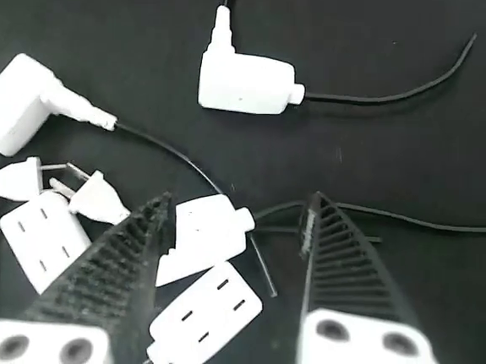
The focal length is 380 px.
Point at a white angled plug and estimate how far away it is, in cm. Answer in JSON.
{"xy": [245, 85], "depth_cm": 20.3}
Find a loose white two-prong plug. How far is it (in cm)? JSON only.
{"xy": [4, 182], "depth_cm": 19.9}
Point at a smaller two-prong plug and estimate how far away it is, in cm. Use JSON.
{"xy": [98, 198], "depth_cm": 20.2}
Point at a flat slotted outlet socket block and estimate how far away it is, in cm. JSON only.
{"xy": [42, 238], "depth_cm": 19.0}
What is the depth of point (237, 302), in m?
0.180
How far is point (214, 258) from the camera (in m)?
0.185
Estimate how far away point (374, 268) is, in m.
0.097
